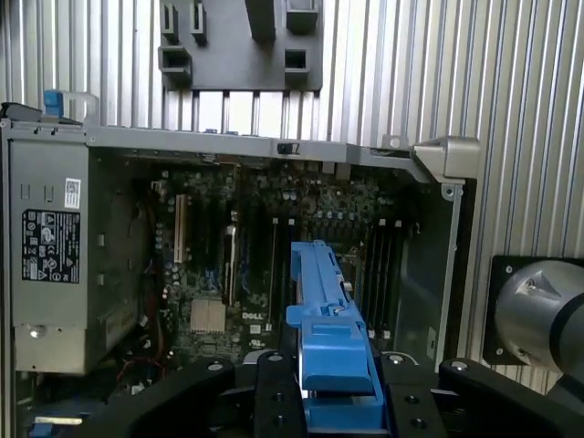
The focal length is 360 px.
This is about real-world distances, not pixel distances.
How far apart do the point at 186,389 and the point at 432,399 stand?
0.209 feet

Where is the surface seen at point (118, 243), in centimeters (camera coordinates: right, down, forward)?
(-18.6, 2.0, 38.6)

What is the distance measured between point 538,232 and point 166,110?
53.9cm

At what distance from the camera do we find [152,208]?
1.503 ft

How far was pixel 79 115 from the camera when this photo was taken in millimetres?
340

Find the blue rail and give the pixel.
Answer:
[323, 319]

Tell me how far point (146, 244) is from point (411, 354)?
1.157 ft

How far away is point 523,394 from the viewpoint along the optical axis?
3.77 inches

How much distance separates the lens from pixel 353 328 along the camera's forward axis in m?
0.122

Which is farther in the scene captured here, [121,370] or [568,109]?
[568,109]

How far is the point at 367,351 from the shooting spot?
0.114 meters

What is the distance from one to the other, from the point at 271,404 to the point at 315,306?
2.46 inches

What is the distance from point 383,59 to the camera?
48.0 cm

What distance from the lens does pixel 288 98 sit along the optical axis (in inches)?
18.78

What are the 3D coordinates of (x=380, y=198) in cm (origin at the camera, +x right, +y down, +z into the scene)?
(11.7, -3.4, 47.8)

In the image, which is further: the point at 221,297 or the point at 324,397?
the point at 221,297

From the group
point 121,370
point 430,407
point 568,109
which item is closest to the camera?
point 430,407

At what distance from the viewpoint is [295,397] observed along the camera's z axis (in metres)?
0.092
